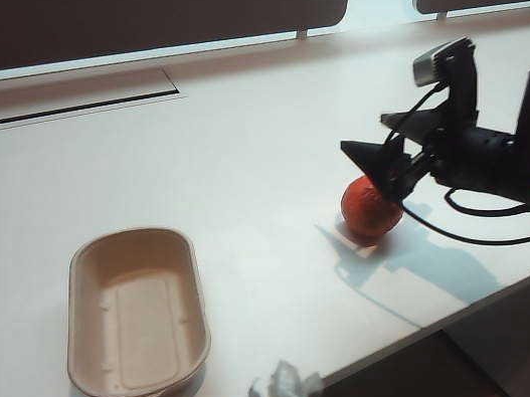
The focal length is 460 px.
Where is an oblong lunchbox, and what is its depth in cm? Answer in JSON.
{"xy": [136, 320], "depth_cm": 45.8}
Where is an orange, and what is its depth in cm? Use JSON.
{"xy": [370, 211], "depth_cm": 52.7}
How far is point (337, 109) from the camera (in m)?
0.79
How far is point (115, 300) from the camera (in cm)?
47.2
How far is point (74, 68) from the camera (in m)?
0.81
